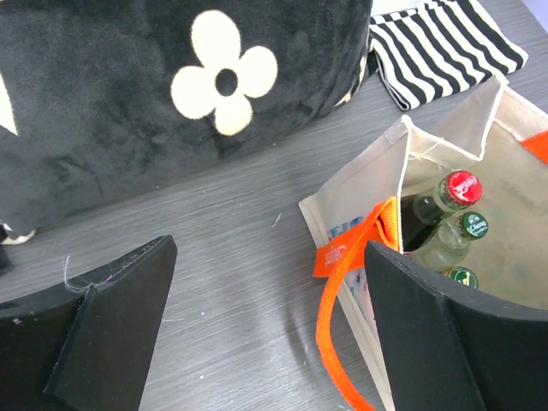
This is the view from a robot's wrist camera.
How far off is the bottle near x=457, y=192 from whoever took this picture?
24.2 cm

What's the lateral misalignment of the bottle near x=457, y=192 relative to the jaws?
13.5 cm right

